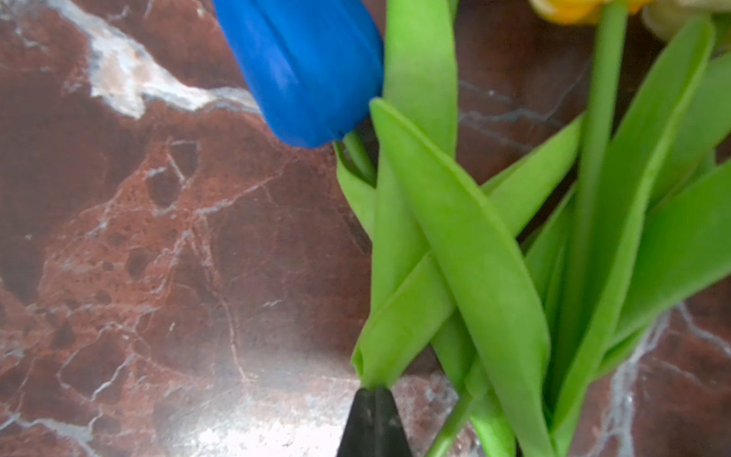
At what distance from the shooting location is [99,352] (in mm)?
111

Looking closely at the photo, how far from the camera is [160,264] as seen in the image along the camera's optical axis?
0.348ft

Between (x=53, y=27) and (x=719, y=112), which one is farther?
(x=53, y=27)

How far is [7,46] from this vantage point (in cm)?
10.0

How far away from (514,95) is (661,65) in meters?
0.033

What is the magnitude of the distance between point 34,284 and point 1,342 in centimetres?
2.5

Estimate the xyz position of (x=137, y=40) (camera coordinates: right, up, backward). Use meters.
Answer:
(-0.070, 0.055, -0.097)

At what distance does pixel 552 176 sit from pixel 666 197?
0.91 inches

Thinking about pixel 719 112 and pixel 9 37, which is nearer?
pixel 719 112

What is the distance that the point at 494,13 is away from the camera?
0.298 ft

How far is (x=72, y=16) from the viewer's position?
0.319 feet

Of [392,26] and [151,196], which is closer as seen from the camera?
[392,26]

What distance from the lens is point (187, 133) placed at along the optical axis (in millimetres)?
100

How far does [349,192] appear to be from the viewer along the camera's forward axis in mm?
90

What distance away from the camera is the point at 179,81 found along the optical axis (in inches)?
3.87

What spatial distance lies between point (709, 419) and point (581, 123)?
0.105 m

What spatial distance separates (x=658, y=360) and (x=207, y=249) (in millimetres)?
150

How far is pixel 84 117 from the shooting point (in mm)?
101

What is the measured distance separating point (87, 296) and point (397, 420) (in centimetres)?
10.9

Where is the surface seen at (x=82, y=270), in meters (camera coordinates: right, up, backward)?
(-0.095, -0.013, -0.108)

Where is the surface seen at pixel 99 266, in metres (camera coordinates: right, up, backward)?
(-0.089, -0.012, -0.107)
